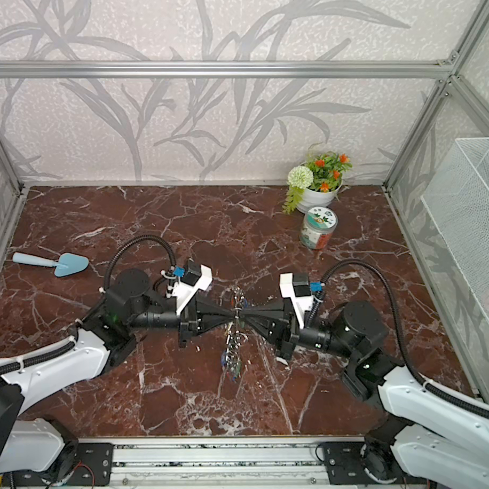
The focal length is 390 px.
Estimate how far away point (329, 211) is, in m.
1.06
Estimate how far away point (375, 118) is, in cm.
111.4
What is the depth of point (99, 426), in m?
0.80
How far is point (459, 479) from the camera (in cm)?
53.8
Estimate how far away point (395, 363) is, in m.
0.62
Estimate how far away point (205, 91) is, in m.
1.04
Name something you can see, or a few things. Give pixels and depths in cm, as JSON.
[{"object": "small printed jar", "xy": [318, 223], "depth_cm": 103.5}, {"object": "aluminium base rail", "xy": [308, 481], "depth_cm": 74.6}, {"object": "potted artificial flower plant", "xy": [316, 182], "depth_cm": 106.2}]
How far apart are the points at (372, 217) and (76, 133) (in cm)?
90.7
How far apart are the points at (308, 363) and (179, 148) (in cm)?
68.6
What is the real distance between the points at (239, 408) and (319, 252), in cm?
47.5
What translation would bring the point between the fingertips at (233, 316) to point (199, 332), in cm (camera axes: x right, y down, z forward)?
-6.1, 2.7, -0.8
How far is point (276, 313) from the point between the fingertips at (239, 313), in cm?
6.9
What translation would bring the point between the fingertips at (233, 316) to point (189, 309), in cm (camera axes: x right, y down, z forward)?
-8.0, -2.1, -3.9
